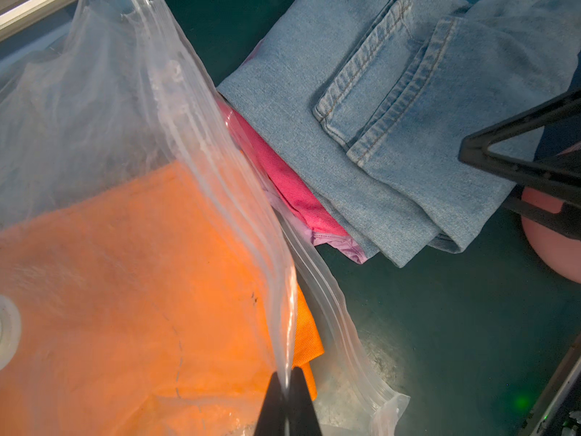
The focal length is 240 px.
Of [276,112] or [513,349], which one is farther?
[513,349]

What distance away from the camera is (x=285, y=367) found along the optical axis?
9.2 cm

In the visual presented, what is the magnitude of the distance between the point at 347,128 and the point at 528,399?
374 mm

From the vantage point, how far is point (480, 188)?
22.5cm

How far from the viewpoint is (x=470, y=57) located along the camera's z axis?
24.5 centimetres

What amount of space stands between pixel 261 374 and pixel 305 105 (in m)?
0.259

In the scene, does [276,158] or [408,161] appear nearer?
[408,161]

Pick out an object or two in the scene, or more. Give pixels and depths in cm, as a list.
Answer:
- lilac trousers [333,241]: 28.5 cm
- hot pink trousers [280,173]: 27.1 cm

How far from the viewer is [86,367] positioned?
0.750 ft

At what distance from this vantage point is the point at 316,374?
0.878ft

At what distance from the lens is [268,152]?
27.1cm

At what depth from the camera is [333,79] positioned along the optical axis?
252mm

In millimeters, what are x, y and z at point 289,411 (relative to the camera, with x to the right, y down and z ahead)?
(0, 53, 70)

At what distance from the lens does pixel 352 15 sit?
27.3cm

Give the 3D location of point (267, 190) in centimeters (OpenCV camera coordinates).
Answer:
(-2.7, -2.9, 28.3)

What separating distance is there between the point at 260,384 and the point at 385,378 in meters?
0.146

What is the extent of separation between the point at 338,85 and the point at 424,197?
0.430 feet
